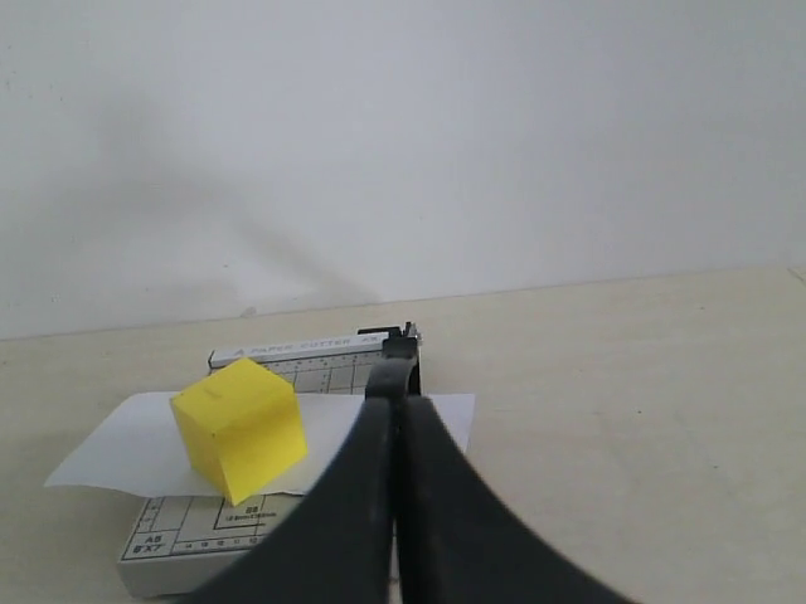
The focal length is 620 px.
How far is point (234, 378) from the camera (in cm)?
44.4
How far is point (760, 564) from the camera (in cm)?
37.5
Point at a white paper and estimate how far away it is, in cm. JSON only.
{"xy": [135, 456], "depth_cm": 47.4}
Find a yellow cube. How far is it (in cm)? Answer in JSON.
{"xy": [239, 420], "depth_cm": 40.3}
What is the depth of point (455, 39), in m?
0.583
